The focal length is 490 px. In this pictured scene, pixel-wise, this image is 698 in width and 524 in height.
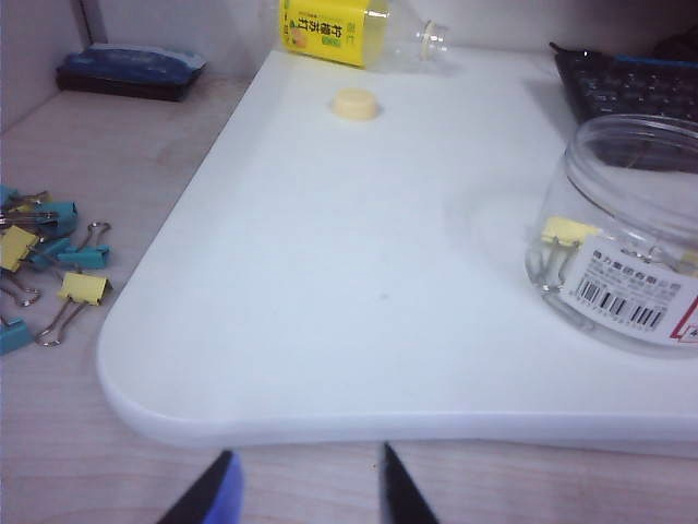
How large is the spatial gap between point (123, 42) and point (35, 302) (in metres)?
0.395

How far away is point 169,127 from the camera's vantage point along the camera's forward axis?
0.474 m

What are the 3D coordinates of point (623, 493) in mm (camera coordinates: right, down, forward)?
(122, 106, 229)

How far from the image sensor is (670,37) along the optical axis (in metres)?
0.477

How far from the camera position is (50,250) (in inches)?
12.39

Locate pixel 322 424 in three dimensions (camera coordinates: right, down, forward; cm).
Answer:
(-1.3, 6.0, 18.5)

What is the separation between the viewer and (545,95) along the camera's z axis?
1.455ft

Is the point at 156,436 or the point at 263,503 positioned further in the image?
the point at 263,503

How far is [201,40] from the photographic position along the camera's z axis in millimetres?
556

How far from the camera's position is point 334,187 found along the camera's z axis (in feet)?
1.004

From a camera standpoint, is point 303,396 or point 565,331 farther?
point 565,331

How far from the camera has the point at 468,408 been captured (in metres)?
0.191

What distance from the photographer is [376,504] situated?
21.8 cm

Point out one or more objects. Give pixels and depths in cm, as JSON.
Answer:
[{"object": "yellow clips", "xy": [569, 231], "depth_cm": 21.5}]

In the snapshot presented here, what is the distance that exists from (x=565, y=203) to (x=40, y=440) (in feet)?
0.855

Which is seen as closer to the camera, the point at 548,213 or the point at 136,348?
the point at 136,348

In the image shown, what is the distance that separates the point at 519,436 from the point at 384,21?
1.208 feet

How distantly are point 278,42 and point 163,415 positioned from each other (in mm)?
402
